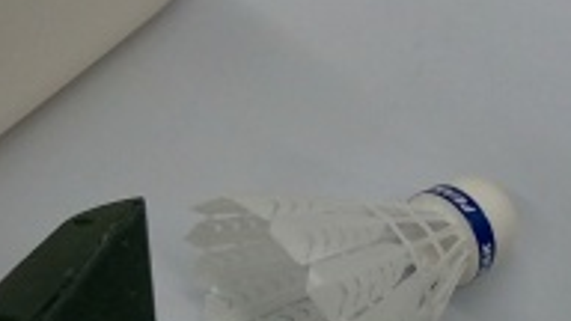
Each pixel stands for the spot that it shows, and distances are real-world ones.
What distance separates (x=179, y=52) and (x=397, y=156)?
80mm

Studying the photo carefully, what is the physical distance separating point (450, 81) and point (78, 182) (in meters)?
0.119

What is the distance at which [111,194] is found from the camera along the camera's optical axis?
0.190 metres

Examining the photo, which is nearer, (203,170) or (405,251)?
(405,251)

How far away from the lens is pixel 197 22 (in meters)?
0.224

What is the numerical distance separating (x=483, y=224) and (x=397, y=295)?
39 millimetres

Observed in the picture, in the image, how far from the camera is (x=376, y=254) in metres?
0.129

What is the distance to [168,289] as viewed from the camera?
173 mm

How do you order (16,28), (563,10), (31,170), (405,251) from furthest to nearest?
(563,10), (31,170), (16,28), (405,251)

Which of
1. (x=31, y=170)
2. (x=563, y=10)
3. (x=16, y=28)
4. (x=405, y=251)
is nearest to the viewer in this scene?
(x=405, y=251)

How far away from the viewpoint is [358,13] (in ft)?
0.736

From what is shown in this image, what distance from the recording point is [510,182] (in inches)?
7.35

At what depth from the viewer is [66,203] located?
0.619ft

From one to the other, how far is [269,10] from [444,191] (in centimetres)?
10.0

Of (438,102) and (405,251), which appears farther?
(438,102)

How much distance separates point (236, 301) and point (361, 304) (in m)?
0.055

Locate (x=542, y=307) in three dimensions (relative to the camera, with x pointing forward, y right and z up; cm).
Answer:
(16.6, 6.9, -3.9)

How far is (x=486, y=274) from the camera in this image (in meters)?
0.172

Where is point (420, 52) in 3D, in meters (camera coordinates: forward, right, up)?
(0.214, 0.045, 0.036)

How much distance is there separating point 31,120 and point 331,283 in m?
0.127

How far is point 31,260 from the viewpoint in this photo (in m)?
0.082

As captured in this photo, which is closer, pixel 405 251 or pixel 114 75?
pixel 405 251

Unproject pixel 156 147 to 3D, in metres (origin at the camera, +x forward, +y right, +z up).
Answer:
(0.198, -0.038, 0.004)
